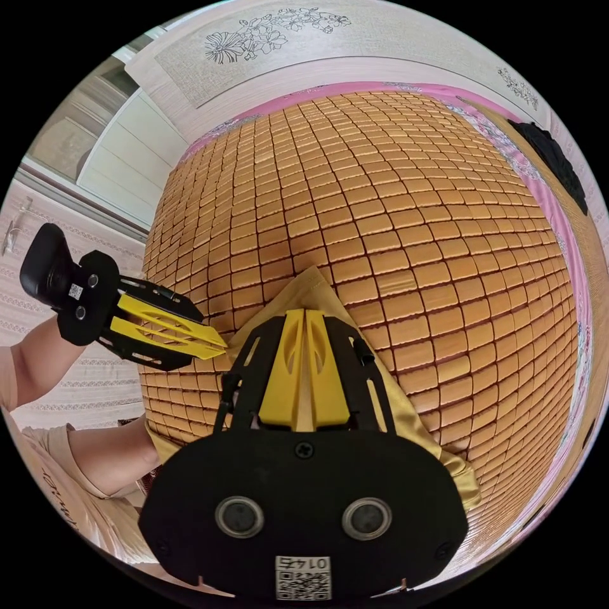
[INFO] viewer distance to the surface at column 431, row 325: 5.2 inches
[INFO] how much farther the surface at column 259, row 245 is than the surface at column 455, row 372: 2.8 inches
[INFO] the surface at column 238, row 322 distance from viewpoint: 7.1 inches
